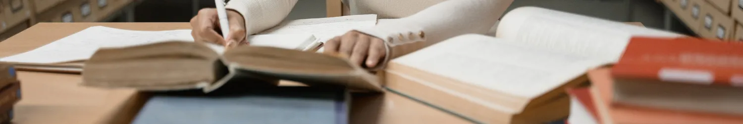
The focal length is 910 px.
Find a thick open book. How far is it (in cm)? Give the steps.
Pixel: (218, 68)
Edges: (84, 66), (377, 79)
Size in pixels = sqrt((377 - 84)**2 + (79 - 66)**2) = 293 px
Real size ~ 38.0 cm
Distance from the camera = focal length * real size / size in pixels = 910 * 38.0 / 293 = 118.0 cm
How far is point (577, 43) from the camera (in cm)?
130.5
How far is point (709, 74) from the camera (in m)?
0.96
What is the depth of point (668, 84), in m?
0.98
